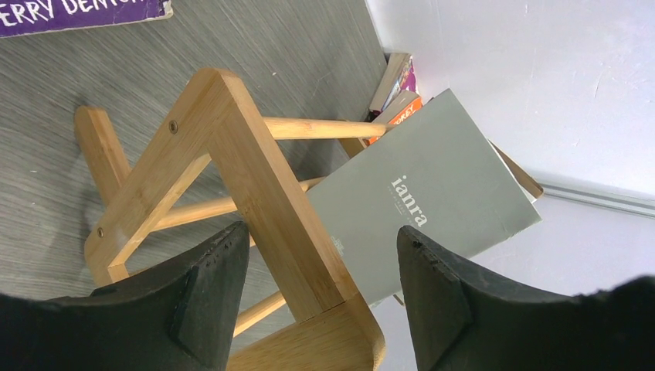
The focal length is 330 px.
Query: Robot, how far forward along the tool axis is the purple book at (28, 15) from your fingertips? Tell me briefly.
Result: Close to 10.6 cm.
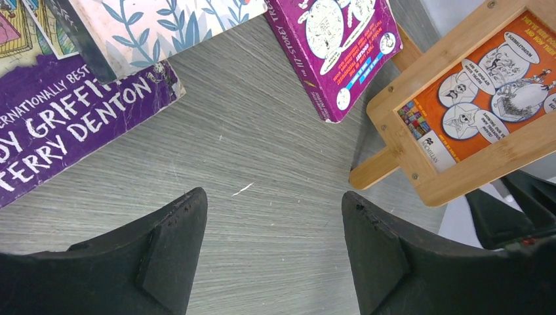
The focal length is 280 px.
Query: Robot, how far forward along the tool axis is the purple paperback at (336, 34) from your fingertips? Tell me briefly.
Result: Close to 18.0 cm.
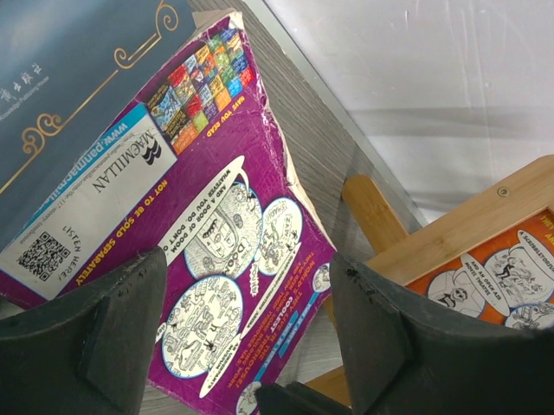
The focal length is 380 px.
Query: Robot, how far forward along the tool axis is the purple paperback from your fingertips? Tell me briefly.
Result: Close to 2.1 cm.
